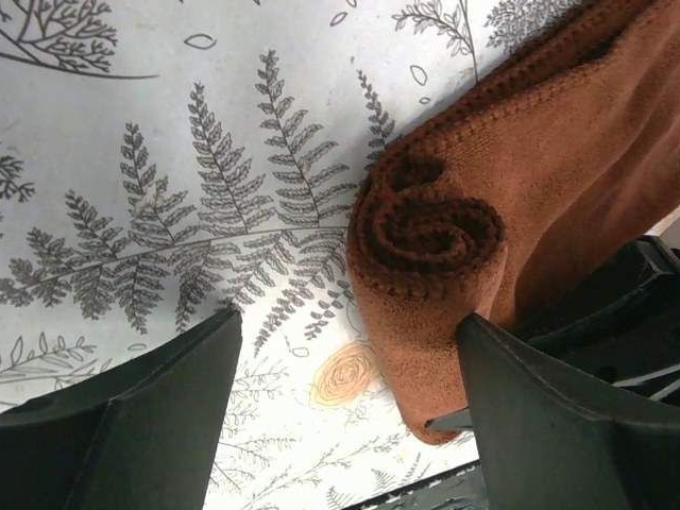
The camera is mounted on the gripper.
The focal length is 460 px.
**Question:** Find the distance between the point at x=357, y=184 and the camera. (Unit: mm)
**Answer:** 151 mm

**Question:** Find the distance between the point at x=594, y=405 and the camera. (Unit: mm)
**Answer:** 72 mm

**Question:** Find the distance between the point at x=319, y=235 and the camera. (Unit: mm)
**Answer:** 154 mm

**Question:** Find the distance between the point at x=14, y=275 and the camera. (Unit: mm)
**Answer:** 109 mm

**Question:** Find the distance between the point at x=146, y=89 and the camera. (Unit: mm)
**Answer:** 104 mm

